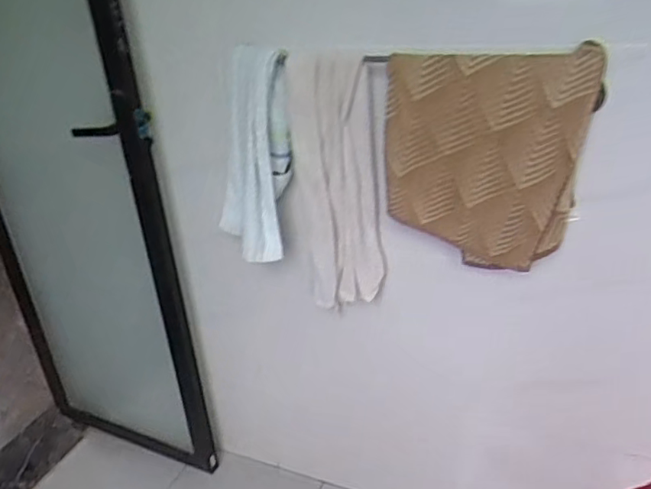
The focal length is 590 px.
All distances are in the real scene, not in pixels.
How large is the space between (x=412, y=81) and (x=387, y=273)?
1.277 ft

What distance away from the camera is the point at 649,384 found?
1.061m

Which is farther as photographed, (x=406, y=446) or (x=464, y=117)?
(x=406, y=446)

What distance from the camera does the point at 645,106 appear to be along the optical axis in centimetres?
82.4

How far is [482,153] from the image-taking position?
0.904 m

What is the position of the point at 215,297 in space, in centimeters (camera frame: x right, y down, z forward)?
(-24.1, 11.6, 128.1)

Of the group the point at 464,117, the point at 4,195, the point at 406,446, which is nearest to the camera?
the point at 464,117

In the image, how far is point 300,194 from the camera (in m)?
1.070

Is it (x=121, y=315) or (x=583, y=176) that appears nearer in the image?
(x=583, y=176)

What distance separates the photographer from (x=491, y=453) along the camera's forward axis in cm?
128.9

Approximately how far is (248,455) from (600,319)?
0.976m

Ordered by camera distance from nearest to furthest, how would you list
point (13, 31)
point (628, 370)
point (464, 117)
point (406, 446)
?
point (464, 117), point (628, 370), point (13, 31), point (406, 446)

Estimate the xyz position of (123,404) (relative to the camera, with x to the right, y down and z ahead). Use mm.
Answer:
(-554, 439, 1608)

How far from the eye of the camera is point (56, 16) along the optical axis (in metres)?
1.121

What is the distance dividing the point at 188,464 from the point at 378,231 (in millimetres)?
916

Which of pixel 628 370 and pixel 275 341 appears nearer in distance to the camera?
pixel 628 370

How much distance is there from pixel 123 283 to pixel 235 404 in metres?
0.445

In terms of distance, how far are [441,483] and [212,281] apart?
0.702m

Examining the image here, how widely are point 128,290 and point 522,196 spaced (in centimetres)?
103.8

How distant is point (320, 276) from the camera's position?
1141 millimetres

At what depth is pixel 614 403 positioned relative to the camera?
110.1 cm

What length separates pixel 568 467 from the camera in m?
1.209

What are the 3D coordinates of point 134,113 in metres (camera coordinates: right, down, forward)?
(-0.343, -0.236, 1.056)
